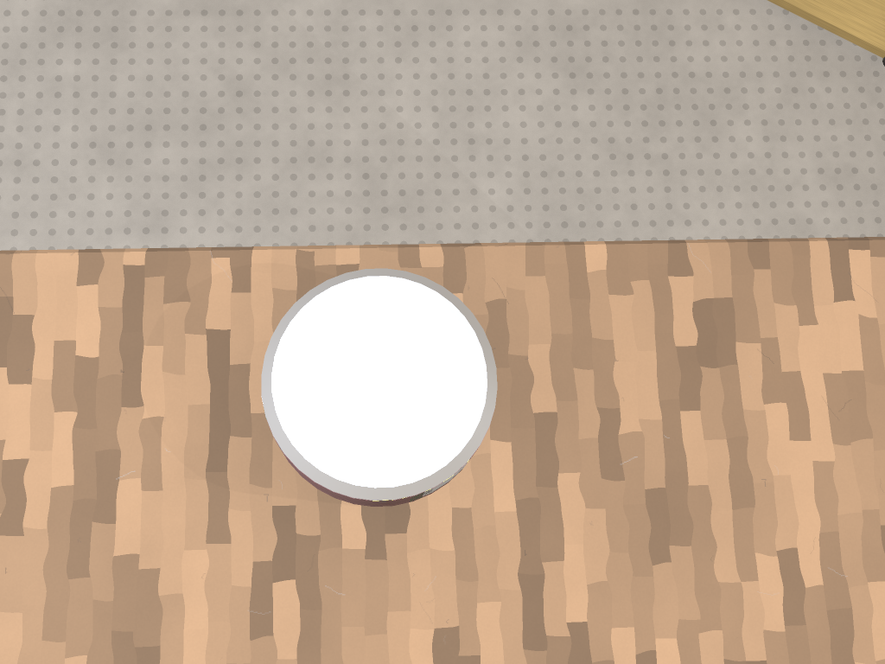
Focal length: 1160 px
Operator: Which is further off, the can seen at (378, 386) or the spot at (707, 150)?
Robot: spot at (707, 150)
Operator: Which is further off, the spot at (492, 60) or the spot at (149, 294)?
Robot: spot at (492, 60)
Operator: Which is further off, the spot at (270, 376) or the spot at (693, 36)?
Robot: spot at (693, 36)
Operator: Which is further off, the spot at (242, 547) or the spot at (309, 238)?
Robot: spot at (309, 238)
Operator: If you stretched a string from the spot at (270, 376) straight to the can seen at (378, 386), how long would it be, in meters? Digits only.
Robot: 0.039
